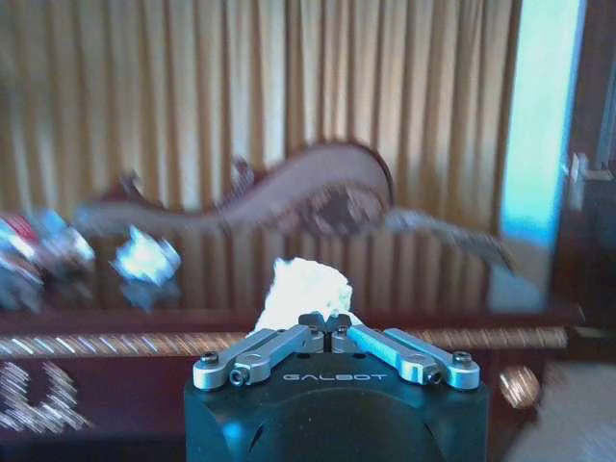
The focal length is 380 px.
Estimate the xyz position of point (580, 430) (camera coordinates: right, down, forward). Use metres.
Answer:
(1.014, 0.728, 1.374)

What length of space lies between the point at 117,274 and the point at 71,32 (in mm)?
2430

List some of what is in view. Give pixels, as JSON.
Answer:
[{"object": "crumpled white paper wad", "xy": [302, 288]}]

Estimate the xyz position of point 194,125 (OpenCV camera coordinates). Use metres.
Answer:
(-0.700, -0.686, 2.399)

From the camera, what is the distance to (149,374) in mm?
406

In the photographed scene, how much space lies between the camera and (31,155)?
2355mm

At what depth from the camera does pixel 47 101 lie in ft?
7.572

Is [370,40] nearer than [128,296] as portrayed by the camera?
No

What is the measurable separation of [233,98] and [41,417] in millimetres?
2247

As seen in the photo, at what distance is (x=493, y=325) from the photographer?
0.419 metres

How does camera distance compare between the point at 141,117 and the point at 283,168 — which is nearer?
the point at 283,168

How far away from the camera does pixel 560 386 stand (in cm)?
164.8

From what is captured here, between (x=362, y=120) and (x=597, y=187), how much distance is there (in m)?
1.360

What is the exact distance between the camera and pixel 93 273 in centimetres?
52.1

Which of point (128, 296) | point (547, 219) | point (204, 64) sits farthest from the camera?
point (204, 64)

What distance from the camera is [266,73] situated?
236.6cm

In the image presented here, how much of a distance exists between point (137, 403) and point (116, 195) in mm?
1726

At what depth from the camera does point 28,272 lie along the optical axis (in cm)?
48.3
